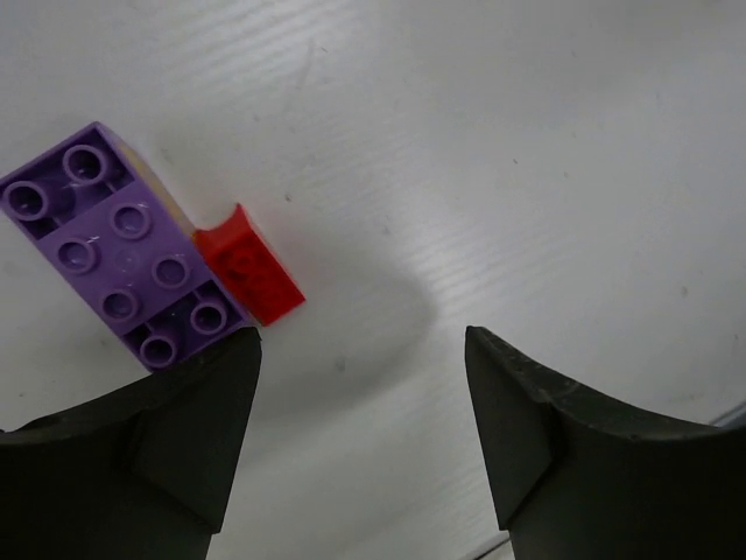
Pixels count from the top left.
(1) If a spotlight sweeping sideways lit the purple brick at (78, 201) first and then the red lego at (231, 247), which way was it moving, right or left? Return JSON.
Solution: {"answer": "right"}
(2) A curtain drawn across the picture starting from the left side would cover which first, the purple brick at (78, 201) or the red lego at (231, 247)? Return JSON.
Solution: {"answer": "the purple brick"}
